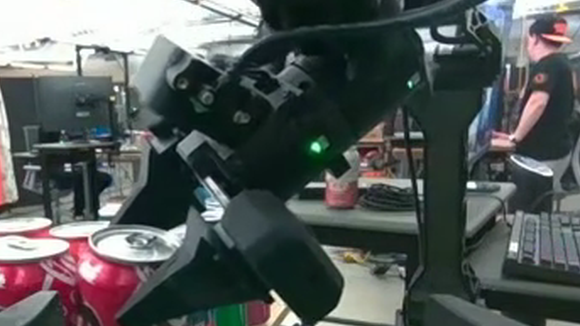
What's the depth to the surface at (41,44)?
Somewhere near 511.2 centimeters.
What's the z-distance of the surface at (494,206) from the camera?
Its depth is about 119.2 centimeters.
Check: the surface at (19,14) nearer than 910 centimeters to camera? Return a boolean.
True
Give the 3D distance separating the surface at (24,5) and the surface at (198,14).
~166.5 centimeters
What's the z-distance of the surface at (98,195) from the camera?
Roughly 401.3 centimeters from the viewpoint.
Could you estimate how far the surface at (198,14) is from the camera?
It's about 541.4 centimeters away.
